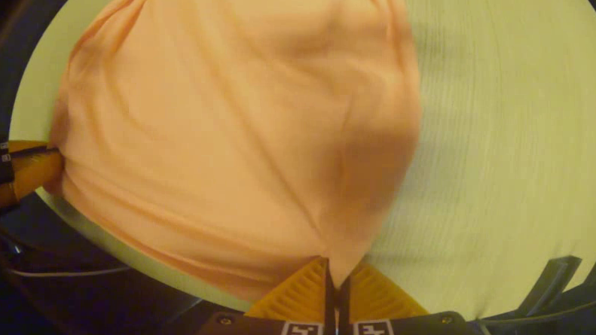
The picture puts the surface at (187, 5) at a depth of twelve centimetres.
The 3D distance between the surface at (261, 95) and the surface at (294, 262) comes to eleven centimetres.
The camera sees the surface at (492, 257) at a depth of eleven centimetres.
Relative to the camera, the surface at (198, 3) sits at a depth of twelve centimetres.
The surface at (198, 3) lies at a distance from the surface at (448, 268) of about twenty-six centimetres.
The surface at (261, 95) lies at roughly twelve centimetres from the camera.
